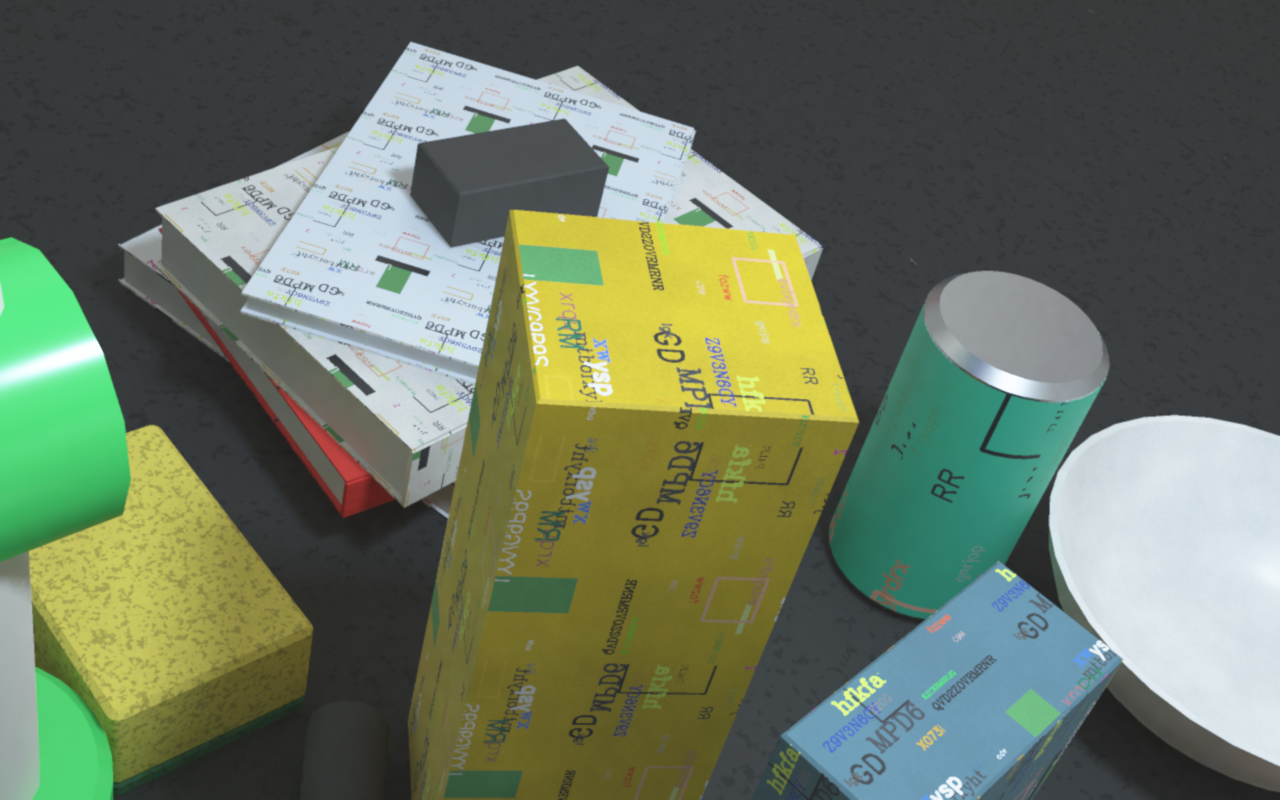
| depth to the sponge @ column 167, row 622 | 492 mm |
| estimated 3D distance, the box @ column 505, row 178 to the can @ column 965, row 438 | 190 mm |
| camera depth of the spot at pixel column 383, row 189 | 619 mm |
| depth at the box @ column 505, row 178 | 597 mm |
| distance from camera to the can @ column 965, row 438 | 552 mm |
